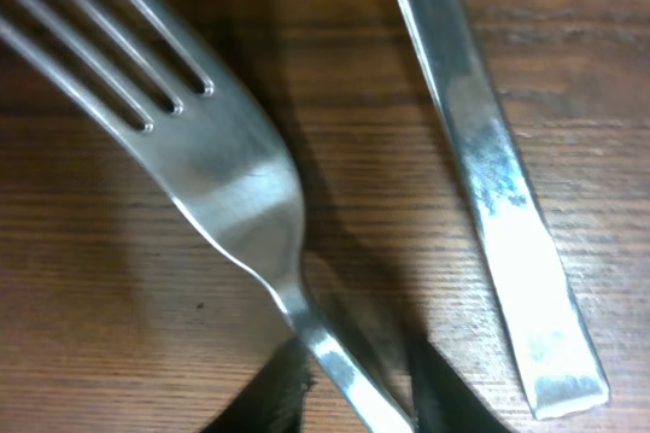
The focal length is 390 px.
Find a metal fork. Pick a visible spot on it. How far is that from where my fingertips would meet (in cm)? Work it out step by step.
Where the fingertips would meet: pixel (353, 358), depth ≈ 9.5 cm
Metal fork: pixel (209, 150), depth ≈ 7.2 cm
Ahead = object depth - fingertip depth = 7.2 - 9.5 = -2.3 cm
Right of the fingertips ≈ -2.6 cm
Down from the fingertips ≈ -4.7 cm
Distance = √(ahead² + right² + down²) = √((-2.3)² + (-2.6)² + (-4.7)²) = 5.8 cm
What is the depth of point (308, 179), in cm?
8.0
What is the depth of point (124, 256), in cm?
8.9
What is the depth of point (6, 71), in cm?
7.4
